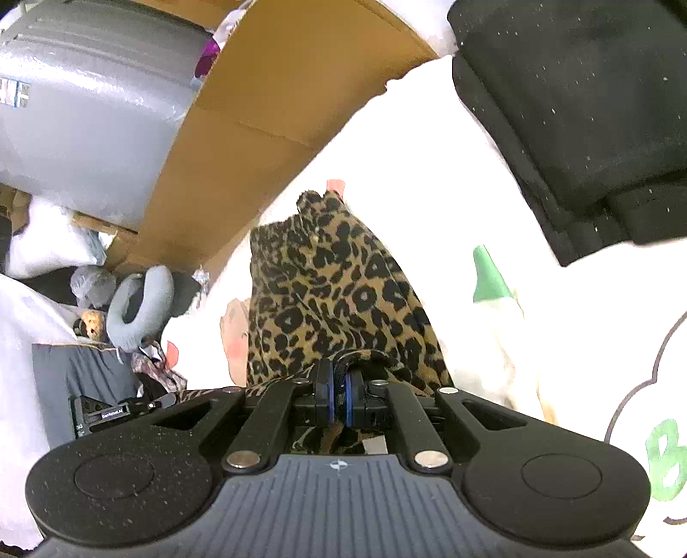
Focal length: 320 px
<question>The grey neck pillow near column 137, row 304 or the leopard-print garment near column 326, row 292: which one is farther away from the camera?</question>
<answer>The grey neck pillow.</answer>
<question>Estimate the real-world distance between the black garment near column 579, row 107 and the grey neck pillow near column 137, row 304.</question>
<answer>1075 mm.</answer>
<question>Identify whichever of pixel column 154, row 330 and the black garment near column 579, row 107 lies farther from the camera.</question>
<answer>Pixel column 154, row 330.</answer>
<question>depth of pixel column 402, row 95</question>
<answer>295 mm.</answer>
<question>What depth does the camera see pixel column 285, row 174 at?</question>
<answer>523 mm.</answer>
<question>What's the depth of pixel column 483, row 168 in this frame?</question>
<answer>216 mm.</answer>
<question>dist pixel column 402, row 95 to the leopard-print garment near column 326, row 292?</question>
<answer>232 mm.</answer>
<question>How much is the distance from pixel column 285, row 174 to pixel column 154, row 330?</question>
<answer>589 mm.</answer>
